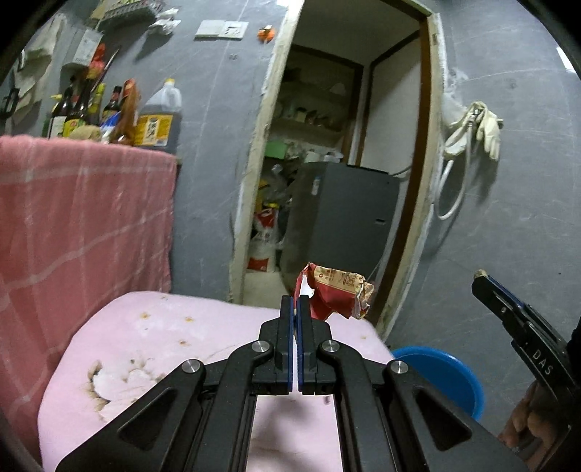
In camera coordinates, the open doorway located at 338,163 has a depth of 104.8 cm.
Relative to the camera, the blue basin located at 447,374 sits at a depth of 37.4 cm.
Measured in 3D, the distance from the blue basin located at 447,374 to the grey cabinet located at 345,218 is 90.6 cm.
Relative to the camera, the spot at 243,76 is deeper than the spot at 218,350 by 29.5 cm.
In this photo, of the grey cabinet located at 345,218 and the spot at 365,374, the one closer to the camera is the spot at 365,374.
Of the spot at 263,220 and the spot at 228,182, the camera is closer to the spot at 228,182.
